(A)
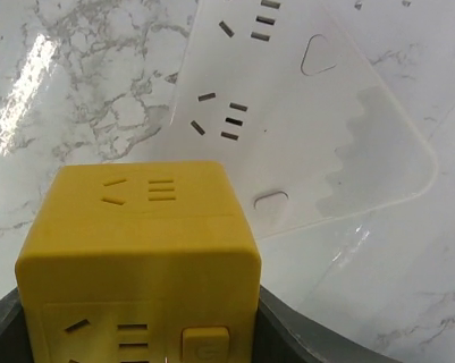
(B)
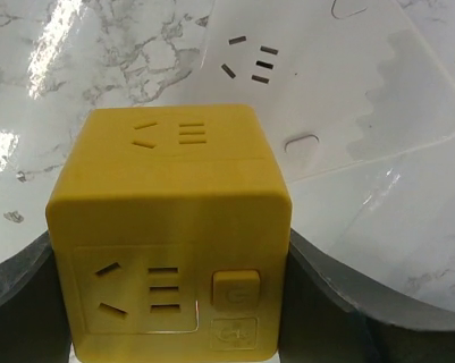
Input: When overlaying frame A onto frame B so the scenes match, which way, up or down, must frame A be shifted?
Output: Up.
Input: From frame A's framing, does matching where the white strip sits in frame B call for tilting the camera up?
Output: No.
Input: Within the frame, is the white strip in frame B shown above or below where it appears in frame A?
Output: Above.
